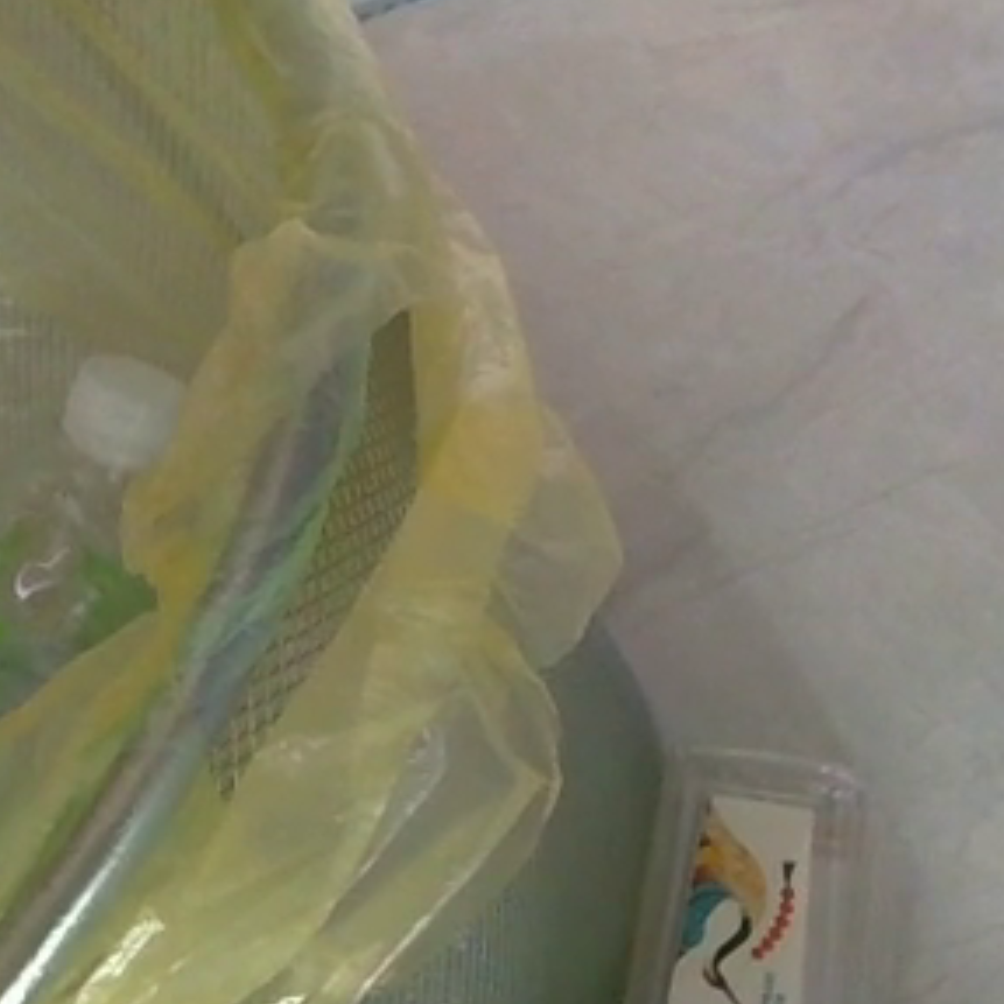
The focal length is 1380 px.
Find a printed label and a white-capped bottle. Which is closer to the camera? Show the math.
Printed label: pixel (757, 963), depth ≈ 31.6 cm
White-capped bottle: pixel (117, 407), depth ≈ 36.1 cm
Compare the depths: 31.6 < 36.1
Closer to the camera: printed label
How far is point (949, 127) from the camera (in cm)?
49.7
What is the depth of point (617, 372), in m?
0.493
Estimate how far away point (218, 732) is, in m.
0.156
